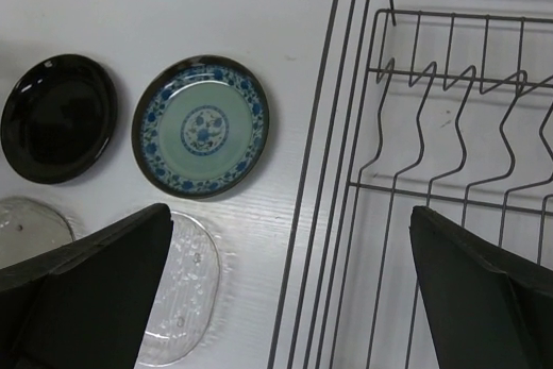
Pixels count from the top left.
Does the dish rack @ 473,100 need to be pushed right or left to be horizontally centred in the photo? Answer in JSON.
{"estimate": "left"}
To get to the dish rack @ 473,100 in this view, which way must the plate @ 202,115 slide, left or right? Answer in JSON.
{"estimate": "right"}
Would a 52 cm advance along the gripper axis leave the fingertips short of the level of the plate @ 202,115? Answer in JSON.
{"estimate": false}
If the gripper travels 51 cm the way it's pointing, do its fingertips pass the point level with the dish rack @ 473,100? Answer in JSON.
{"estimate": true}
